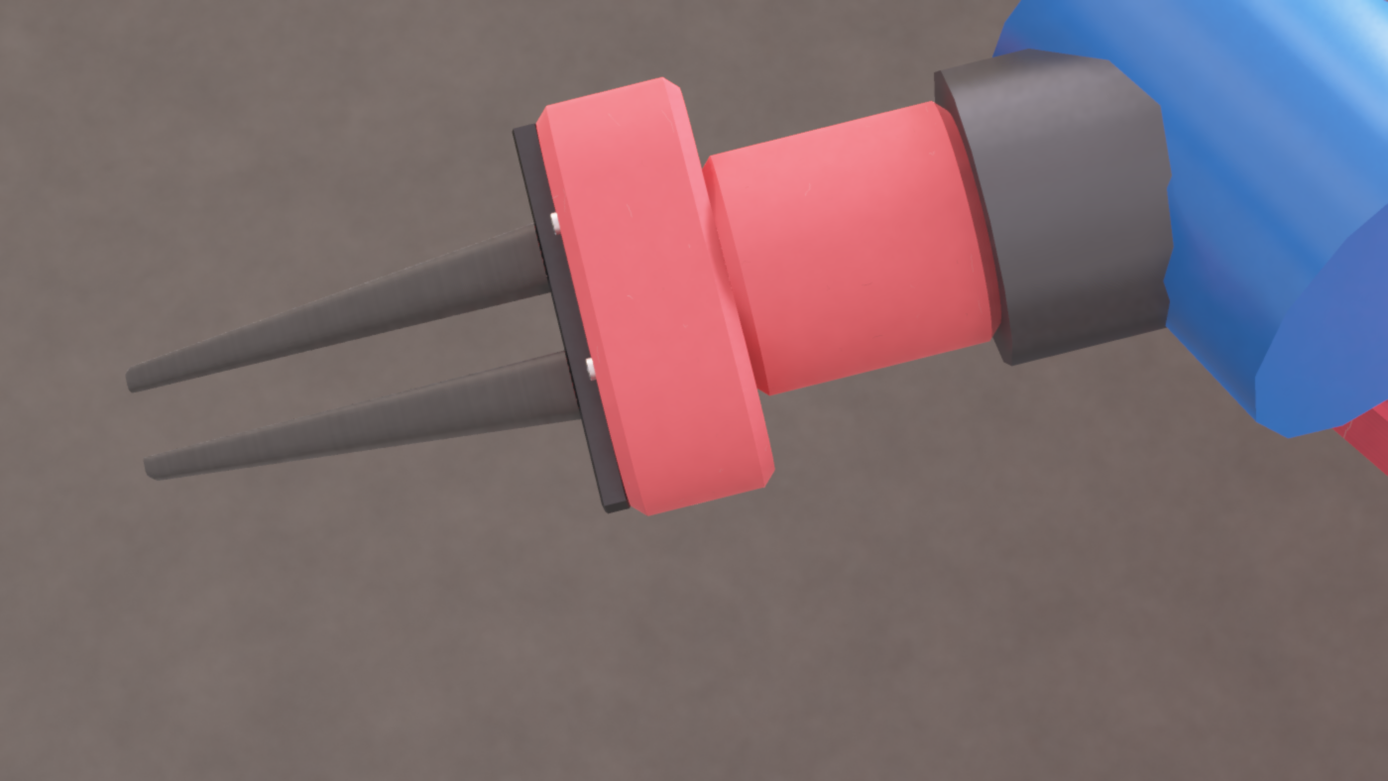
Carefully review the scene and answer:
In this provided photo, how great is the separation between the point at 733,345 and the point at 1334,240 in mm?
130

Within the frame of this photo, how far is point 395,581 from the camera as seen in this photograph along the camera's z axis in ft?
6.510

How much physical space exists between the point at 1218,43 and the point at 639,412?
14.9cm

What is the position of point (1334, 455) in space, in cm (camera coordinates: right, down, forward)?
(42.1, 4.3, 204.9)

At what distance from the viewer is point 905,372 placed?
6.842ft

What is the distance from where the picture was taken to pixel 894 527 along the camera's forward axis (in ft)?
6.601

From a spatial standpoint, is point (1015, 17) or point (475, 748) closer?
point (1015, 17)

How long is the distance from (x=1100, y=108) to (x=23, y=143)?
1.621 m

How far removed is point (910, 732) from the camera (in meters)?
1.922

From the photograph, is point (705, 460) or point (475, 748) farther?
point (475, 748)

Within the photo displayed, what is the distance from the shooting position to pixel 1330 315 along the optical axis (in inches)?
26.43

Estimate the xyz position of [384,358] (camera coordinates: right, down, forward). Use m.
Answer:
(-0.207, -0.022, 2.088)

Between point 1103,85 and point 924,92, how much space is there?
1558 mm

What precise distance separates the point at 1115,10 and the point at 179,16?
1.662 m

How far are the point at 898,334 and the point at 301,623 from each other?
131.5 cm

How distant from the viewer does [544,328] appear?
2104 millimetres

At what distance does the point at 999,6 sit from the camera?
2.283 meters

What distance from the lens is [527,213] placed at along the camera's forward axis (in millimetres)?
2163

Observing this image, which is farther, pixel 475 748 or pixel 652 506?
pixel 475 748

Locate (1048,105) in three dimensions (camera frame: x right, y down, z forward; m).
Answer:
(0.077, -0.062, 0.682)

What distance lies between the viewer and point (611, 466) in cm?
69.7
